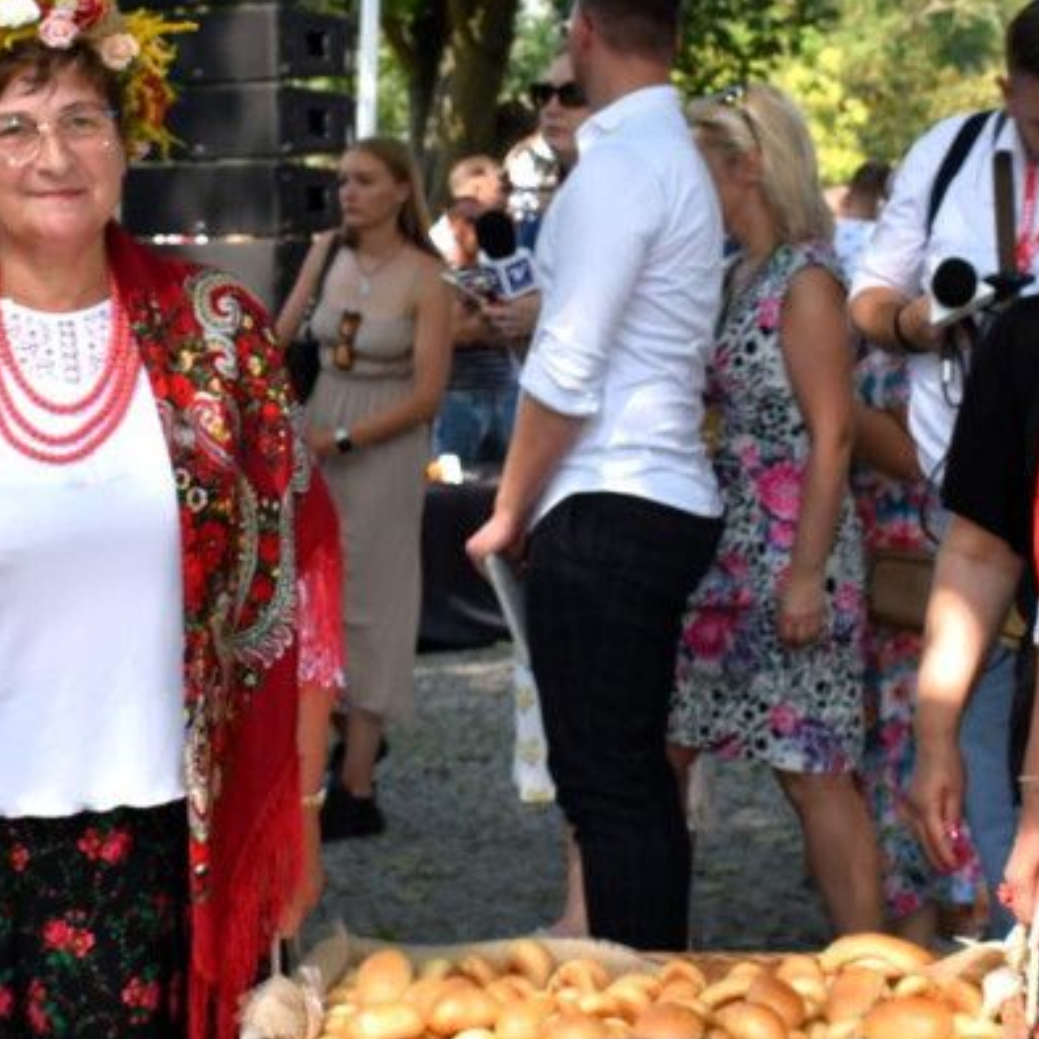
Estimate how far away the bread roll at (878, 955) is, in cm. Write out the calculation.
Opposite edges: (824, 949), (934, 957)
Real size: about 15.9 cm
Apparent size = sqrt((934 - 824)^2 + (957 - 949)^2) = 110 px
Focal length: about 2940 px
Distance from the camera = focal length * real size / apparent size = 2940 * 15.9 / 110 = 425.0 cm
